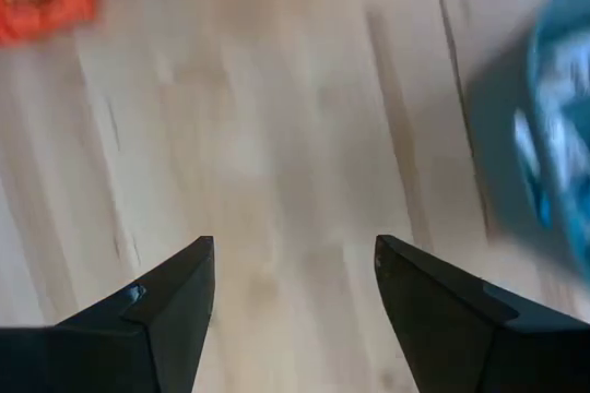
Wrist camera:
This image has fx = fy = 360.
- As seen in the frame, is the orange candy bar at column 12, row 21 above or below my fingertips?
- Above.
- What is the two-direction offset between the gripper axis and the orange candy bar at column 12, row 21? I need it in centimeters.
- Left: 16.1 centimeters, then up: 7.8 centimeters.
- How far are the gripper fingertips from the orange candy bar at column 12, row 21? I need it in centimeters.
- 22.1 centimeters.
